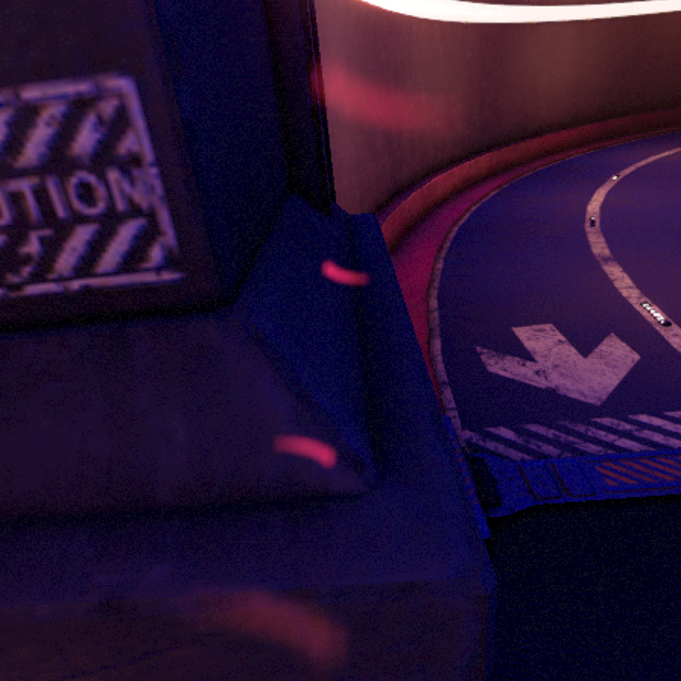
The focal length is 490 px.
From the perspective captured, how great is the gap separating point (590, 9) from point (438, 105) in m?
18.3

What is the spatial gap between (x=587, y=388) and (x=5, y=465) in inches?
369

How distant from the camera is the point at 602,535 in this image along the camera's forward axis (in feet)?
20.2

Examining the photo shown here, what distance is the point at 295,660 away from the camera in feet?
4.52

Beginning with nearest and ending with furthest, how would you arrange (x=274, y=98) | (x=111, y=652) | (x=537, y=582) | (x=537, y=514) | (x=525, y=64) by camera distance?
(x=111, y=652)
(x=274, y=98)
(x=537, y=582)
(x=537, y=514)
(x=525, y=64)

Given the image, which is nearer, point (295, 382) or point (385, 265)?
point (295, 382)

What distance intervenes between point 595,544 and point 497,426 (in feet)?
8.37

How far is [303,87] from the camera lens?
12.0 ft

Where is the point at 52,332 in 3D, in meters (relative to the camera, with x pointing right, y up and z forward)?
(-1.02, 0.03, 1.68)

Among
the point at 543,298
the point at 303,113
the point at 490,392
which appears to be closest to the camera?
the point at 303,113

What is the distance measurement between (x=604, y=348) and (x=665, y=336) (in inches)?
54.7

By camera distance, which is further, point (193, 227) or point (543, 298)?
point (543, 298)

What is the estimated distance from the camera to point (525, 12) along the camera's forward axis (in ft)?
95.5

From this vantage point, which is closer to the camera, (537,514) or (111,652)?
(111,652)

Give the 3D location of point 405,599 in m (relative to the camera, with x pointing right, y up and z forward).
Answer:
(0.17, -0.68, 1.26)

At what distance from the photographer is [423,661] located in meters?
1.38

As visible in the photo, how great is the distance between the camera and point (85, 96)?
54.0 inches

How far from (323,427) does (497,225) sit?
19.7m

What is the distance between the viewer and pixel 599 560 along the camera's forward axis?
5855 mm

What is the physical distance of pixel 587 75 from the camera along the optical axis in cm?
3424

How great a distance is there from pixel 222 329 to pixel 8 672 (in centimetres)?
121

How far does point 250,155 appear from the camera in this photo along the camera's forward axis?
2229 mm

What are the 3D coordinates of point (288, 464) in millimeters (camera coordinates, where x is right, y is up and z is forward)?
(-166, -387, 1501)
